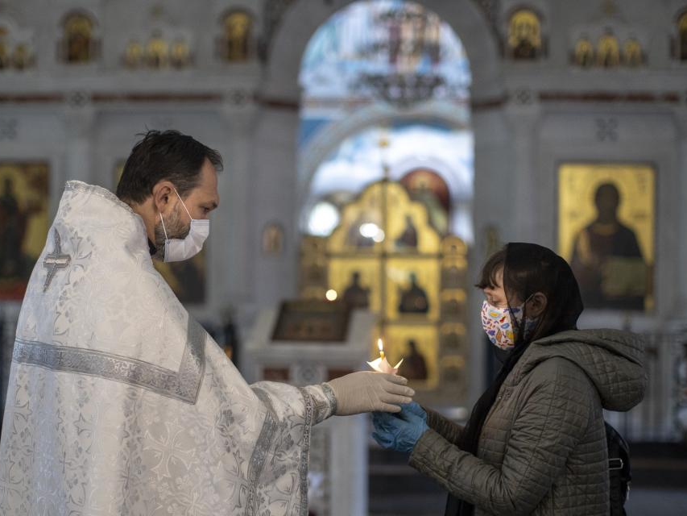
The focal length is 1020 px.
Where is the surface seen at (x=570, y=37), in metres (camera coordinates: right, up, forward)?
(2.57, 2.49, 11.56)

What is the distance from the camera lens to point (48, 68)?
11.9 metres

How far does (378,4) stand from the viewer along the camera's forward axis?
2005 centimetres

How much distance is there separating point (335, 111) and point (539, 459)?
58.1 ft

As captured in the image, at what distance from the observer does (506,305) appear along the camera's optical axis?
9.21ft

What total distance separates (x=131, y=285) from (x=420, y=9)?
44.2 ft

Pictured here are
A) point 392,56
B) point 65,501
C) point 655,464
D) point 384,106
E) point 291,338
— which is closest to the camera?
point 65,501

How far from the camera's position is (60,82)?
1176 centimetres

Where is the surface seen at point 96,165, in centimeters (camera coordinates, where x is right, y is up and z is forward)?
(-292, 109, 1203)

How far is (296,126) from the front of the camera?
12.6 meters

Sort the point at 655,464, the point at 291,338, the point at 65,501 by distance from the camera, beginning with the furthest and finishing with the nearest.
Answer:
the point at 655,464 > the point at 291,338 > the point at 65,501

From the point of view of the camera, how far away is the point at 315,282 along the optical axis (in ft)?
42.1

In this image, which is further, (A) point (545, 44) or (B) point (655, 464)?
(A) point (545, 44)

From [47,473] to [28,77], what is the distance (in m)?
10.0

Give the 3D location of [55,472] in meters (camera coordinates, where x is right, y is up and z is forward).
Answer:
(-0.72, -0.53, 2.53)

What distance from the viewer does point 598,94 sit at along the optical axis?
11.4 metres

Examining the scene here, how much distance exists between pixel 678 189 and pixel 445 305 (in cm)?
310

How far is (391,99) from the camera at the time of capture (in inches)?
492

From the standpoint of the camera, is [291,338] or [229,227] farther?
[229,227]

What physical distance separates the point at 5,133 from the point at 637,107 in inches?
290

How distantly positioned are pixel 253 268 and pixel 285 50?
2671 millimetres

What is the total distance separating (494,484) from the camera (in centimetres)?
263

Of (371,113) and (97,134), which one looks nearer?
(97,134)
